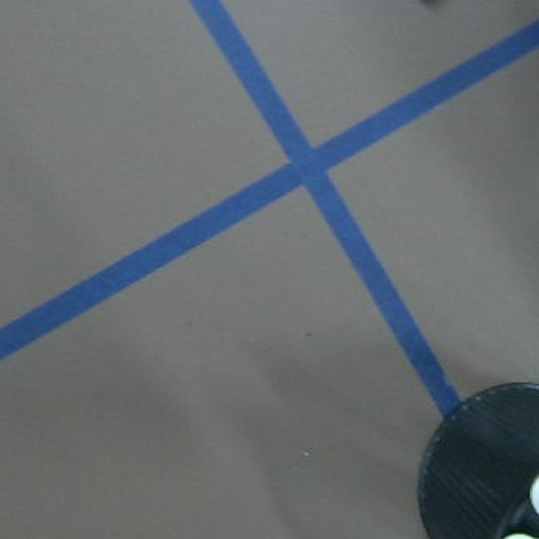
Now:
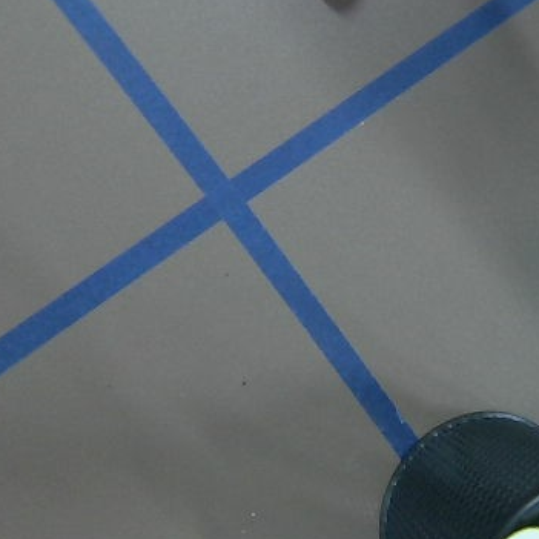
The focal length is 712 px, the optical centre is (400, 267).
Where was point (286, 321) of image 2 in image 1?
[352, 282]
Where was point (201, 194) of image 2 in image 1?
[287, 160]
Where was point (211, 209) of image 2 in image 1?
[294, 174]
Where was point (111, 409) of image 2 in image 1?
[191, 344]
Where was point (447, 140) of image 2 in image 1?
[513, 130]
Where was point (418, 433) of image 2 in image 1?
[462, 396]
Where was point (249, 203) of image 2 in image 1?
[328, 172]
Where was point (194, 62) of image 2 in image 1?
[291, 40]
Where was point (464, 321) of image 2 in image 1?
[513, 299]
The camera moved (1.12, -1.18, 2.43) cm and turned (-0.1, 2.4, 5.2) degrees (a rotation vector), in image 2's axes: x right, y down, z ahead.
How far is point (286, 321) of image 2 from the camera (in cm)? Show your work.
Same point in image 1: (352, 282)
Lens distortion: small
Without the rotation = (352, 282) rotated by (0.1, -2.4, -5.2) degrees = (323, 286)
Parallax in x = 323 - 286 = 37 px
Pixels from centre = 323 - 400 = -77 px
Depth = (focal length × move right - pixels from centre × move ahead) / parallax = (712 × 1.12 - (-77) × 2.43) / 37 = (797.44 - (-187.11)) / 37 = 984.55 / 37 = 26.6 cm
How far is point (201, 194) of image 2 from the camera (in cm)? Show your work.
Same point in image 1: (287, 160)
Lens distortion: small
Without the rotation = (287, 160) rotated by (0.1, -2.4, -5.2) degrees = (247, 170)
Parallax in x = 247 - 201 = 46 px
Pixels from centre = 247 - 400 = -153 px
Depth = (focal length × move right - pixels from centre × move ahead) / parallax = (712 × 1.12 - (-153) × 2.43) / 46 = (797.44 - (-371.79)) / 46 = 1169.23 / 46 = 25.4 cm
